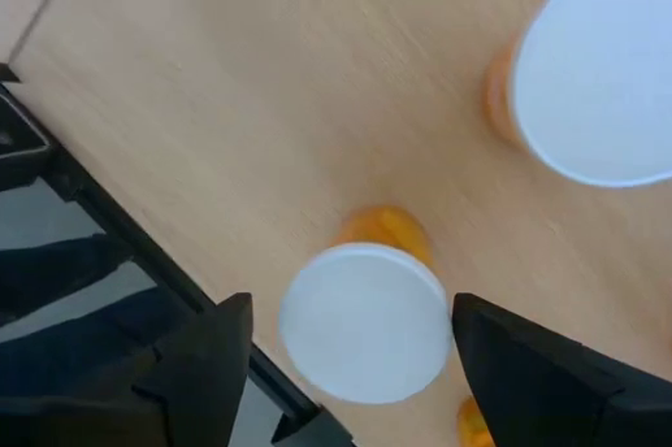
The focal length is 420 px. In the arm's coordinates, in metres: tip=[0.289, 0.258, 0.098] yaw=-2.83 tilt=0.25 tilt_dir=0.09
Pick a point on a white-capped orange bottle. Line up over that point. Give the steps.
White-capped orange bottle: at (363, 322)
Where the gripper would land: (358, 308)
Error right in the image ≈ 0.002 m
Error up in the image ≈ 0.004 m
Image right, in the arm's axes = (cos(yaw), sin(yaw)) = (cos(-2.83), sin(-2.83)) = (-0.952, -0.307)
Image up, in the arm's axes = (-sin(yaw), cos(yaw)) = (0.307, -0.952)
Move = error right × image right + error up × image up = 0.002 × (-0.952, -0.307) + 0.004 × (0.307, -0.952) = (-0.001, -0.004) m
Goal = tip + move = (0.289, 0.258) + (-0.001, -0.004) = (0.288, 0.254) m
Distance to move = √((-0.001)² + (-0.004)²) = 0.004 m
Lined up before the move (within 0.02 m)? 0.004 < 0.02, so yes
